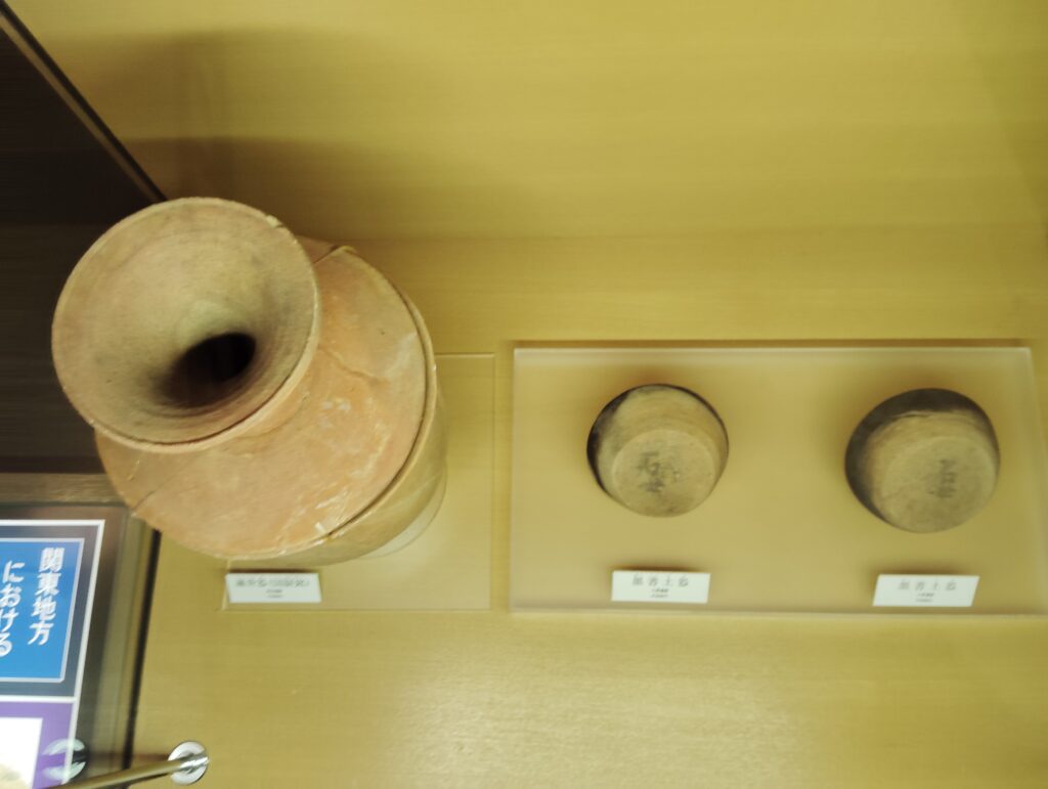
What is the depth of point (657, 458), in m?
0.812
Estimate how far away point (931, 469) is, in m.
0.802
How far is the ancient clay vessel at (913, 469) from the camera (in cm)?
83.1
